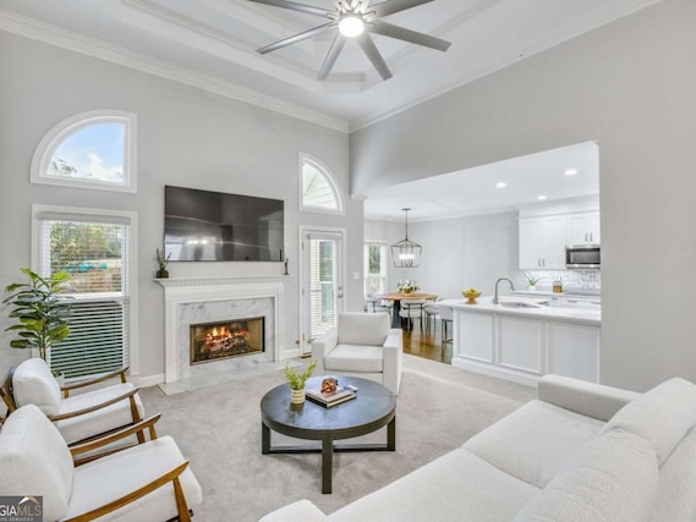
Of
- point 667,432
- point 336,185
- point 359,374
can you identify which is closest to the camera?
point 667,432

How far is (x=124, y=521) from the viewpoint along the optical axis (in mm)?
1499

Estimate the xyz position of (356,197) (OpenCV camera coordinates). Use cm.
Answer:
(16, -112, 625)

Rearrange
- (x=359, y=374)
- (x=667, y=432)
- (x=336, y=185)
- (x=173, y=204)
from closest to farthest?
(x=667, y=432)
(x=359, y=374)
(x=173, y=204)
(x=336, y=185)

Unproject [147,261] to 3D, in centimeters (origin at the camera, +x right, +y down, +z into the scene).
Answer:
(-236, 0, 425)

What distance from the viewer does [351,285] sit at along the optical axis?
623cm

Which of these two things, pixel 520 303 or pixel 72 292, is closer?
pixel 72 292

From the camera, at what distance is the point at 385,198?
689 centimetres

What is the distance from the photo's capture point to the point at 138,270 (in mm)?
4183

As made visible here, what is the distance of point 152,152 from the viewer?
14.2 ft

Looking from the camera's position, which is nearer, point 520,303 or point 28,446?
point 28,446

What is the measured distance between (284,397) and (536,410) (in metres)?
1.80

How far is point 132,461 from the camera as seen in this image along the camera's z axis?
1821 millimetres

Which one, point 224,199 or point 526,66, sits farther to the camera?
point 224,199

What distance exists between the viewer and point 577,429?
204cm

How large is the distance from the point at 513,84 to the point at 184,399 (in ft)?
16.6

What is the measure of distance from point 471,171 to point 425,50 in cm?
157

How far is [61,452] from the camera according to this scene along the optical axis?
1666 millimetres

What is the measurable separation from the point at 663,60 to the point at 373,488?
414 cm

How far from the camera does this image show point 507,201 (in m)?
7.40

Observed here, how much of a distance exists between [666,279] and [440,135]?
2975 millimetres

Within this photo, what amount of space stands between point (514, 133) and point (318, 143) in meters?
3.07

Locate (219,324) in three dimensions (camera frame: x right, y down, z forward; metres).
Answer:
(-1.73, 0.86, 4.84)
